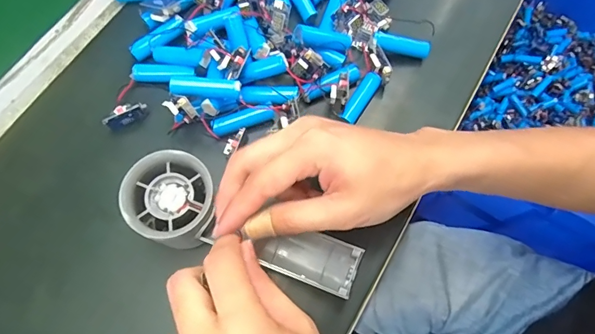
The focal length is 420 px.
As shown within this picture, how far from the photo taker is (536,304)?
1.376 feet

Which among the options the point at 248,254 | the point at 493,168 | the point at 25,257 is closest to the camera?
the point at 248,254

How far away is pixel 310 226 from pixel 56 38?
0.933ft

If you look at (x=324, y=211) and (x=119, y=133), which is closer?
(x=324, y=211)

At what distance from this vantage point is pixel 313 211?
24.8cm

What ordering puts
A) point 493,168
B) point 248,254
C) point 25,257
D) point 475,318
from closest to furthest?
1. point 248,254
2. point 493,168
3. point 25,257
4. point 475,318

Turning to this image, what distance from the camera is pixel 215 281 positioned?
0.674 ft

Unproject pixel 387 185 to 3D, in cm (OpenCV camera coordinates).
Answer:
(5.4, 1.1, 24.7)

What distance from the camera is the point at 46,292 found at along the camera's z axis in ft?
1.009

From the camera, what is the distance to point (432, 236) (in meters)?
0.448

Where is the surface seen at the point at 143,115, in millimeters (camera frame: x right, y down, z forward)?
(-123, -41, 337)

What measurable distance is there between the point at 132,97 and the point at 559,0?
31.56 inches

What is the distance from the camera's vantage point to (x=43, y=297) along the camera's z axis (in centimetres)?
30.6

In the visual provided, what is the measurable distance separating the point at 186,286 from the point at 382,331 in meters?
0.313

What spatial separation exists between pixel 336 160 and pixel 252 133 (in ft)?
0.399

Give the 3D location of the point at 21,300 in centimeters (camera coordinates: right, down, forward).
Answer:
(-19.7, 9.5, 30.6)

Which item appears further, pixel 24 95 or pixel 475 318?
pixel 475 318

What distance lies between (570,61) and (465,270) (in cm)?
58.3

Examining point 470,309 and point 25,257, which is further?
point 470,309

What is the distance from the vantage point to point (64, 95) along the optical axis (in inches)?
13.70

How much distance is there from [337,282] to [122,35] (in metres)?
0.277

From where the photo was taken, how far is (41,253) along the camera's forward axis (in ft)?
1.041

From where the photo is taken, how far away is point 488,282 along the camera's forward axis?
0.423 meters
